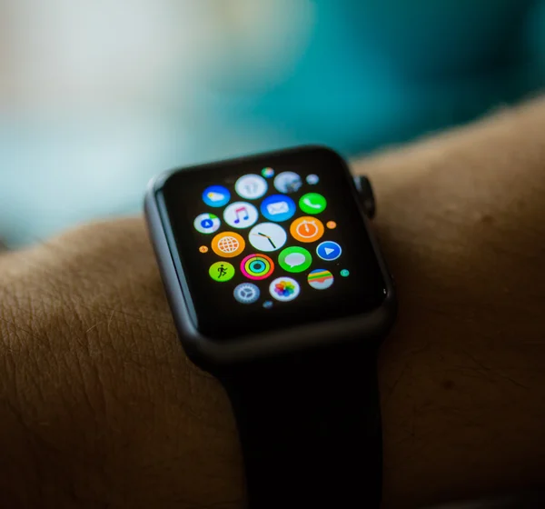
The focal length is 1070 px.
What is the distance between the smartwatch at (282,315) and the point at (254,342), measured point to point? In mm, please.
~7 mm
Would the watch band at (311,428) be more than 91 mm from the camera in this shot? Reply YES or NO.
YES
From the camera, how far is the smartwatch at (282,315)? In mm, please.
~176 mm
Estimate the distance between the camera and the point at (254,342). In mm, please.
~173 mm
Of the two, the point at (5,384) and the point at (440,159), which is closest to the camera?
the point at (5,384)
At what distance from the camera does the watch display screen at (271,243) appear? In mm, please.
~187 mm
How far from the camera would you say the point at (472,280) is? In mm, please.
~200 mm
